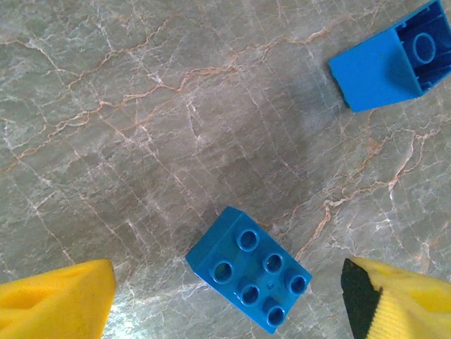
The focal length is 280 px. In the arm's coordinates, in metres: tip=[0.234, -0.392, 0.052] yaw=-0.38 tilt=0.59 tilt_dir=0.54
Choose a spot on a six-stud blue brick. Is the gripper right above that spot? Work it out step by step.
Six-stud blue brick: at (249, 268)
Spot straight below the gripper: (208, 257)
Gap right in the picture ≈ 0.017 m
Gap up in the picture ≈ -0.006 m
Picture right, in the arm's axes = (cos(yaw), sin(yaw)) = (cos(-0.38), sin(-0.38)) = (0.929, -0.371)
Picture up, in the arm's axes = (-sin(yaw), cos(yaw)) = (0.371, 0.929)
Move = gap right × picture right + gap up × picture up = 0.017 × (0.929, -0.371) + (-0.006) × (0.371, 0.929) = (0.014, -0.012) m
Target = tip + move = (0.234, -0.392) + (0.014, -0.012) = (0.248, -0.404) m
Length of the move = √(0.014² + (-0.012)²) = 0.018 m
Lined up (within 0.02 m)? 0.018 < 0.02, so yes
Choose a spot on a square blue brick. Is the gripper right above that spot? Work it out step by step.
Square blue brick: at (391, 63)
Spot straight below the gripper: (208, 257)
Gap right in the picture ≈ 0.077 m
Gap up in the picture ≈ 0.080 m
Picture right, in the arm's axes = (cos(yaw), sin(yaw)) = (cos(-0.38), sin(-0.38)) = (0.929, -0.371)
Picture up, in the arm's axes = (-sin(yaw), cos(yaw)) = (0.371, 0.929)
Move = gap right × picture right + gap up × picture up = 0.077 × (0.929, -0.371) + 0.080 × (0.371, 0.929) = (0.101, 0.046) m
Target = tip + move = (0.234, -0.392) + (0.101, 0.046) = (0.335, -0.346) m
Length of the move = √(0.101² + 0.046²) = 0.111 m
Lined up (within 0.02 m)? 0.111 ≥ 0.02, so no
